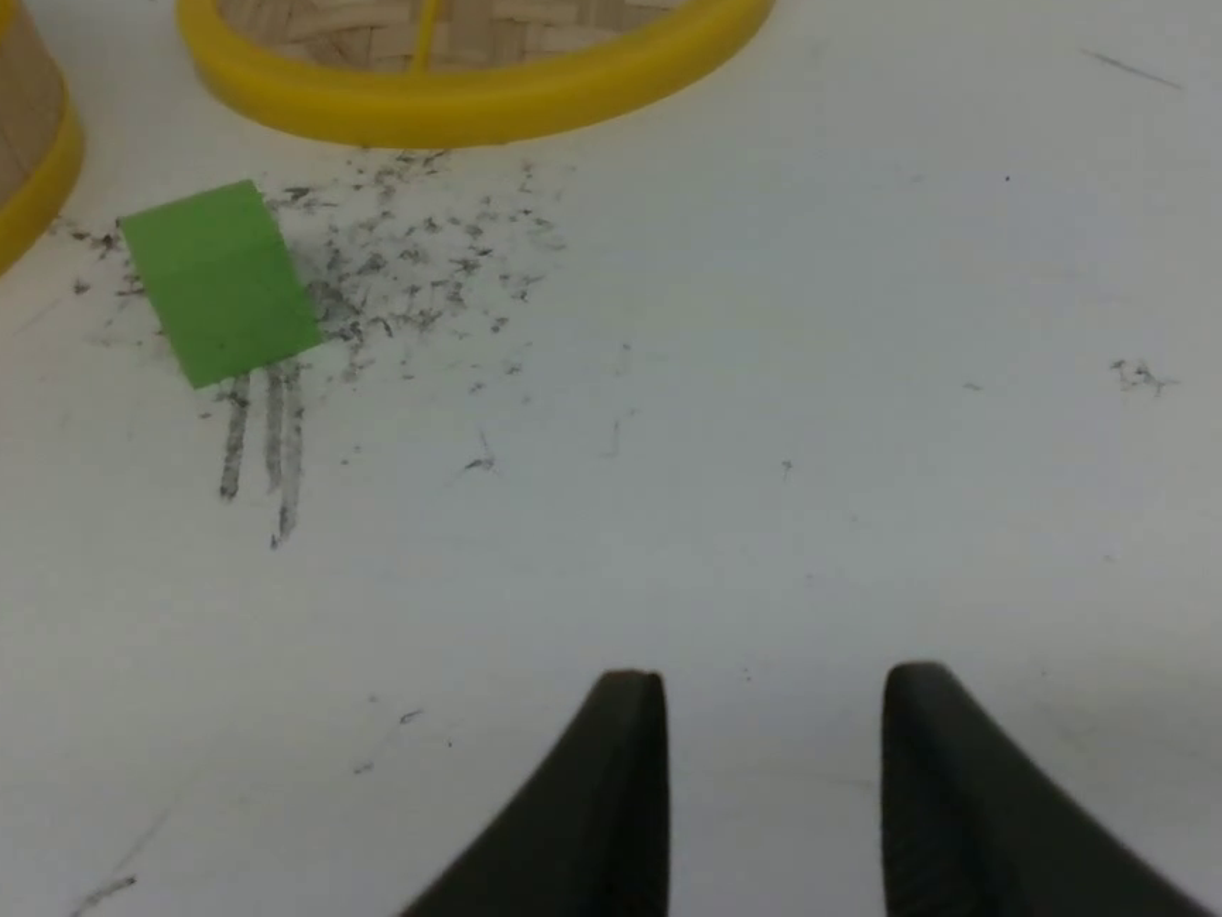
To reach the steamer basket at column 399, row 21, the green cube at column 211, row 255 would have to move horizontally in the image, toward the right.
the on-screen vertical direction for getting the steamer basket at column 399, row 21 to the green cube at column 211, row 255 is down
